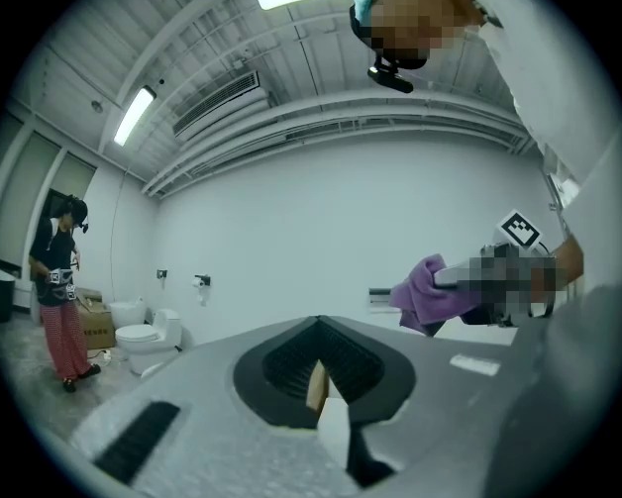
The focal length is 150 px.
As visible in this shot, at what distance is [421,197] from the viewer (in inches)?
40.14

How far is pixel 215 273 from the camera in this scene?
1437 millimetres

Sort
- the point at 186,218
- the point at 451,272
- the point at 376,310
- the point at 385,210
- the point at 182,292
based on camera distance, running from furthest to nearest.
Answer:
the point at 186,218, the point at 182,292, the point at 385,210, the point at 376,310, the point at 451,272

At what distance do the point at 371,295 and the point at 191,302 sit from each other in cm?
194.8

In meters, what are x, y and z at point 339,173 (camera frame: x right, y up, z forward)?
(0.257, 0.689, 1.261)

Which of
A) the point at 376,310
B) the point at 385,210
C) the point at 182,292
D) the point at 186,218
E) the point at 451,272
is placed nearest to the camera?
the point at 451,272

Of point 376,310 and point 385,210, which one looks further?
point 385,210

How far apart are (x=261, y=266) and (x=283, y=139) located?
1370mm

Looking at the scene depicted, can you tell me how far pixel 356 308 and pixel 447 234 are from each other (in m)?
0.918

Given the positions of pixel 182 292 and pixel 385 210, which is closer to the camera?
pixel 385 210

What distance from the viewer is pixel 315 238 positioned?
47.46 inches

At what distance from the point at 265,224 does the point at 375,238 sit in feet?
3.196

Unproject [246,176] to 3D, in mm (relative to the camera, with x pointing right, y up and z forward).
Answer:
(-774, 856, 1589)

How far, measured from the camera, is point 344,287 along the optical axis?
3.519ft

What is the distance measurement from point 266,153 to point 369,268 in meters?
1.581

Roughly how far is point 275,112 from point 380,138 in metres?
1.049

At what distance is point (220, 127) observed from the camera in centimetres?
115.8

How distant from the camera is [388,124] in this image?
1.077 meters

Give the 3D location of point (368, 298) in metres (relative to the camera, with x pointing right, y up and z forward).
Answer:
(0.417, -0.360, 1.012)

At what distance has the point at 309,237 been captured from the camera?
1221mm

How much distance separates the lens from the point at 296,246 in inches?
48.70

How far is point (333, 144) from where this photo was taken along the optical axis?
4.427 ft

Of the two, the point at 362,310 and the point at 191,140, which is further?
the point at 191,140
